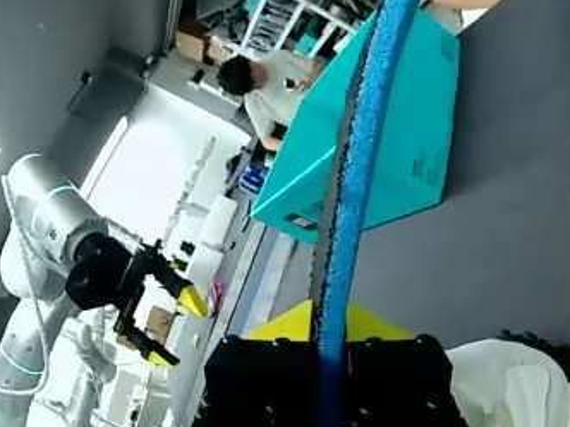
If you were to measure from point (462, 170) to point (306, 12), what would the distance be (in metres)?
3.49

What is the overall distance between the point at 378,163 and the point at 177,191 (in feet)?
15.01

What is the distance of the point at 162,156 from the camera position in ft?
15.50

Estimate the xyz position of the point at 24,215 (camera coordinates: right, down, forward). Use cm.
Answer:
(-38.7, 1.6, 43.3)

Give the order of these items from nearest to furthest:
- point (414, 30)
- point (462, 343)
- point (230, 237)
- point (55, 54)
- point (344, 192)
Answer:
point (344, 192)
point (462, 343)
point (414, 30)
point (230, 237)
point (55, 54)

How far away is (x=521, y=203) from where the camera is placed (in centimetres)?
27.0

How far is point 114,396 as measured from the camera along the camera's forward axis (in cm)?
400.4

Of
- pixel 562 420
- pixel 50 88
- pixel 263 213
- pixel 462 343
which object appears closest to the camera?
pixel 562 420

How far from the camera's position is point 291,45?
3.79 m

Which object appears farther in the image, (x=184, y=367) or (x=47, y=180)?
(x=184, y=367)

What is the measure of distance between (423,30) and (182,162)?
15.182 feet

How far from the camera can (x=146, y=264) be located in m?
0.42

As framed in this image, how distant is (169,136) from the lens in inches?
189.08

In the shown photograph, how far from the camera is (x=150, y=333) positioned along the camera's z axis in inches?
161.06

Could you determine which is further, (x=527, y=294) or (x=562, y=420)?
(x=527, y=294)

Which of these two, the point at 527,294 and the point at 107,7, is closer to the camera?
the point at 527,294

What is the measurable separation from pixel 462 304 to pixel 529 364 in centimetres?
15.8

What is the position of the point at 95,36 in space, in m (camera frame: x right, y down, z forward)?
(-2.590, -2.200, 3.869)

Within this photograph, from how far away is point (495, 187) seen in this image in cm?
30.9

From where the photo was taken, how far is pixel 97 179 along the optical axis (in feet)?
14.41

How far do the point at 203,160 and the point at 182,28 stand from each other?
1.89 meters

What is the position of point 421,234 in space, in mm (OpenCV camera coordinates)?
(159, 27, 403)

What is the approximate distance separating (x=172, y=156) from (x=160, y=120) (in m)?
0.59
